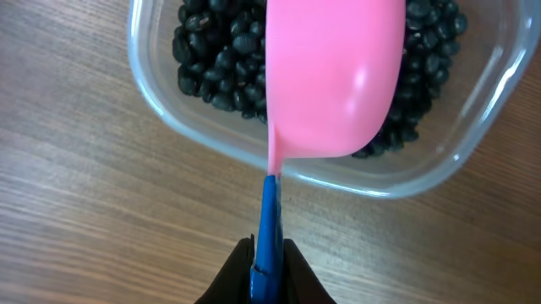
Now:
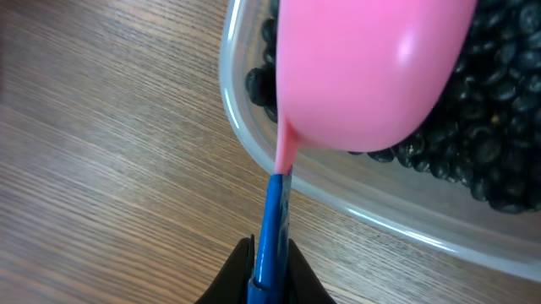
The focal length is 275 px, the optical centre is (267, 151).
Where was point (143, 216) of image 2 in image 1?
[75, 202]
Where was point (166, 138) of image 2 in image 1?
[95, 123]
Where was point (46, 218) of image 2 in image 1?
out of view
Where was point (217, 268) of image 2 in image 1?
[153, 245]
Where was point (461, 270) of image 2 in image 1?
[357, 221]
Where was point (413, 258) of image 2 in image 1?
[320, 215]
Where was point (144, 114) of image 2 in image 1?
[71, 102]
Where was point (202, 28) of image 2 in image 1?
[123, 23]
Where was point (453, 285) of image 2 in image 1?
[353, 234]
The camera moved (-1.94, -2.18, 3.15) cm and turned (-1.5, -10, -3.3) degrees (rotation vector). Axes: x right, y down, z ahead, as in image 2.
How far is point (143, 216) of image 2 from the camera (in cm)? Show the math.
Match in image 1: (75, 202)
Lens distortion: small
Without the rotation = (75, 202) rotated by (1.5, 10, 3.3) degrees = (138, 181)
Disparity in y = 181 - 216 = -35 px
Pixels from centre = 181 - 151 = 30 px
Depth = (focal length * move down - pixels from centre * move ahead) / disparity = (275 * (-2.18) - 30 * 3.15) / (-35) = (-599.5 - 94.5) / (-35) = -694 / (-35) = 19.8 cm
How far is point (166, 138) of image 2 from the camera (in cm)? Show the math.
Match in image 1: (95, 123)
Lens distortion: small
Without the rotation = (95, 123) rotated by (1.5, 10, 3.3) degrees = (157, 111)
Disparity in y = 111 - 138 = -27 px
Pixels from centre = 111 - 151 = -40 px
Depth = (focal length * move down - pixels from centre * move ahead) / disparity = (275 * (-2.18) - (-40) * 3.15) / (-27) = (-599.5 - (-126)) / (-27) = -473.5 / (-27) = 17.5 cm
